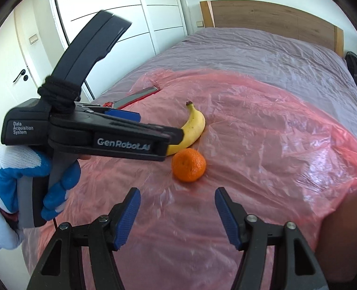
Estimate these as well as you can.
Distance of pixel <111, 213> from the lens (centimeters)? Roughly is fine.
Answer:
8 cm
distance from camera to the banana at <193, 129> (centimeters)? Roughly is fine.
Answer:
23 cm
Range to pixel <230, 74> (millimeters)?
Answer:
312 mm
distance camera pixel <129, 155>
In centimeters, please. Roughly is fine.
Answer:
9 cm
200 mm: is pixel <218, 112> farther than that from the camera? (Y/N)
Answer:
Y
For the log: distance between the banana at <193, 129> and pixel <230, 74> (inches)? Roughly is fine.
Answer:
8 in
